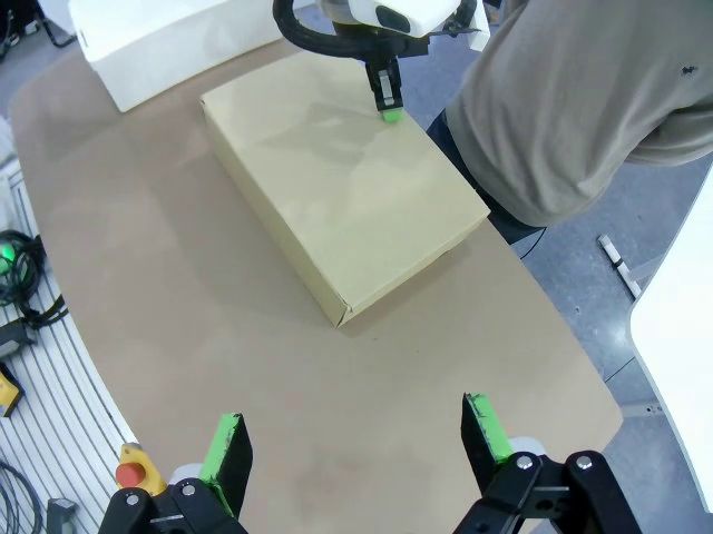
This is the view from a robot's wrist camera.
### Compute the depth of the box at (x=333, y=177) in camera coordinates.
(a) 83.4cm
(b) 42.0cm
b

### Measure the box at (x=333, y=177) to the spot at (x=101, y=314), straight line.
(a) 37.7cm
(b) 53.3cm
a

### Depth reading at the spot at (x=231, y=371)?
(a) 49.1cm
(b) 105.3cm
a

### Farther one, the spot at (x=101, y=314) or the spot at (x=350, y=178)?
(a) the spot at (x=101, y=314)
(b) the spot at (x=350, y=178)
a

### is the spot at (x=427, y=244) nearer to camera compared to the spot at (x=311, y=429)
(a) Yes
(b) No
a

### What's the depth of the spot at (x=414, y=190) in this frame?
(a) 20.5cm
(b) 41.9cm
b

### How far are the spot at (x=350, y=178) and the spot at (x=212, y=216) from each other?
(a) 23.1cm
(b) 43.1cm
a

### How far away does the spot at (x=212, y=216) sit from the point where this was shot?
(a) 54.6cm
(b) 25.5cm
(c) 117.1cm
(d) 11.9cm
a

